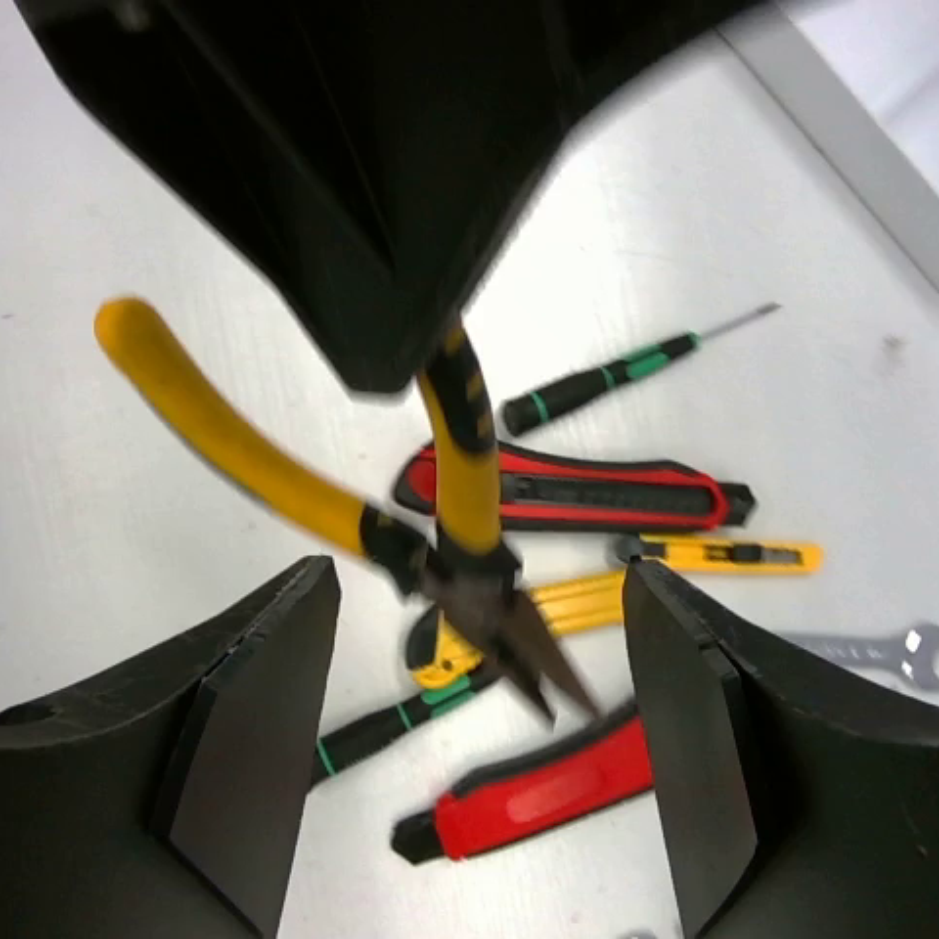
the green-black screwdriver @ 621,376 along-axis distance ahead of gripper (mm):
172
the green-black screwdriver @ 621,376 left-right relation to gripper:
right
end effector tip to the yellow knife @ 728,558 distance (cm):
22.8
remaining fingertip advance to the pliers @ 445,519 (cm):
1.5
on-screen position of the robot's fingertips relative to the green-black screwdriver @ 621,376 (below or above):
below
